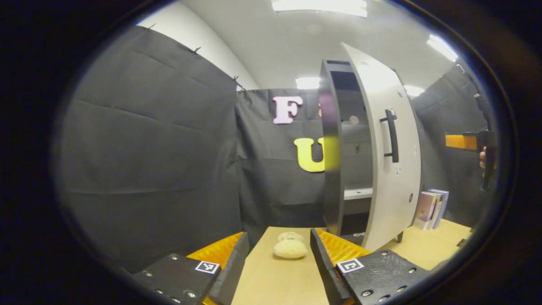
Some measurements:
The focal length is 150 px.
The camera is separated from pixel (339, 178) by 51 centimeters.
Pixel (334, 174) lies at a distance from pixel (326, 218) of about 32 centimeters.
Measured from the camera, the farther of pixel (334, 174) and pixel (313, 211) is pixel (313, 211).
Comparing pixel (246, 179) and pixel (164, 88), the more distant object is pixel (246, 179).
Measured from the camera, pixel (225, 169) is 113 centimeters away.
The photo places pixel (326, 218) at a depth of 70 centimeters.
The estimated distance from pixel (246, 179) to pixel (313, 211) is 66 centimeters.
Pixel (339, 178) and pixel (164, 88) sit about 108 centimeters from each other.
